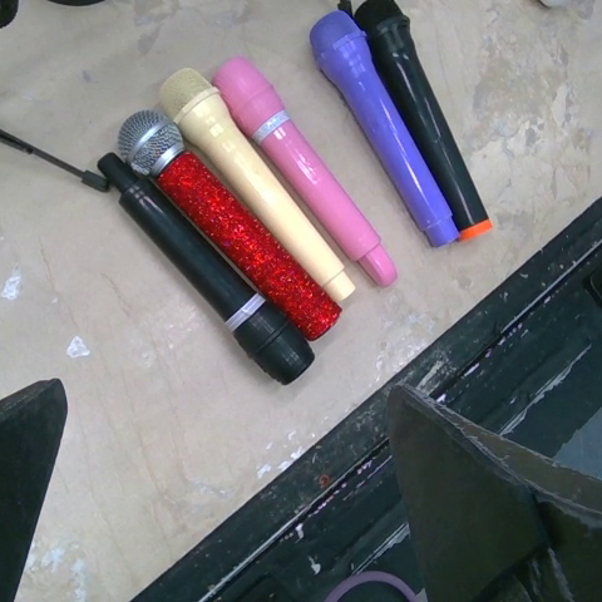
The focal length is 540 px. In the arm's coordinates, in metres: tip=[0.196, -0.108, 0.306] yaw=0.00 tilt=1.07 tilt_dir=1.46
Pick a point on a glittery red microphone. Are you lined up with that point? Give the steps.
Glittery red microphone: at (153, 153)
Spot straight below the gripper: (165, 411)
Error right in the image: about -0.021 m
Error up in the image: about 0.195 m
Image right, in the arm's axes = (cos(yaw), sin(yaw)) = (cos(0.00), sin(0.00)) = (1.000, 0.000)
Image up, in the arm's axes = (-sin(yaw), cos(yaw)) = (0.000, 1.000)
Move = error right * image right + error up * image up = -0.021 * (1.000, 0.000) + 0.195 * (0.000, 1.000) = (-0.021, 0.195) m
Target = tip + move = (0.196, -0.108) + (-0.021, 0.195) = (0.175, 0.087) m
Distance to move = sqrt((-0.021)^2 + 0.195^2) = 0.196 m
Lined up (within 0.02 m)? 0.196 >= 0.02, so no
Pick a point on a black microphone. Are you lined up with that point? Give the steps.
Black microphone: at (269, 337)
Spot straight below the gripper: (165, 411)
Error right in the image: about 0.074 m
Error up in the image: about 0.056 m
Image right, in the arm's axes = (cos(yaw), sin(yaw)) = (cos(0.00), sin(0.00)) = (1.000, 0.000)
Image up, in the arm's axes = (-sin(yaw), cos(yaw)) = (0.000, 1.000)
Move = error right * image right + error up * image up = 0.074 * (1.000, 0.000) + 0.056 * (0.000, 1.000) = (0.074, 0.056) m
Target = tip + move = (0.196, -0.108) + (0.074, 0.056) = (0.270, -0.052) m
Distance to move = sqrt(0.074^2 + 0.056^2) = 0.093 m
Lined up (within 0.02 m)? 0.093 >= 0.02, so no
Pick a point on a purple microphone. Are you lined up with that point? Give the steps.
Purple microphone: at (339, 38)
Spot straight below the gripper: (165, 411)
Error right in the image: about 0.134 m
Error up in the image: about 0.323 m
Image right, in the arm's axes = (cos(yaw), sin(yaw)) = (cos(0.00), sin(0.00)) = (1.000, 0.000)
Image up, in the arm's axes = (-sin(yaw), cos(yaw)) = (0.000, 1.000)
Move = error right * image right + error up * image up = 0.134 * (1.000, 0.000) + 0.323 * (0.000, 1.000) = (0.134, 0.323) m
Target = tip + move = (0.196, -0.108) + (0.134, 0.323) = (0.330, 0.215) m
Distance to move = sqrt(0.134^2 + 0.323^2) = 0.350 m
Lined up (within 0.02 m)? 0.350 >= 0.02, so no
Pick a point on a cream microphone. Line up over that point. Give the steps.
Cream microphone: at (191, 99)
Spot straight below the gripper: (165, 411)
Error right in the image: about 0.006 m
Error up in the image: about 0.244 m
Image right, in the arm's axes = (cos(yaw), sin(yaw)) = (cos(0.00), sin(0.00)) = (1.000, 0.000)
Image up, in the arm's axes = (-sin(yaw), cos(yaw)) = (0.000, 1.000)
Move = error right * image right + error up * image up = 0.006 * (1.000, 0.000) + 0.244 * (0.000, 1.000) = (0.006, 0.244) m
Target = tip + move = (0.196, -0.108) + (0.006, 0.244) = (0.202, 0.136) m
Distance to move = sqrt(0.006^2 + 0.244^2) = 0.244 m
Lined up already (within 0.02 m)? 0.244 >= 0.02, so no
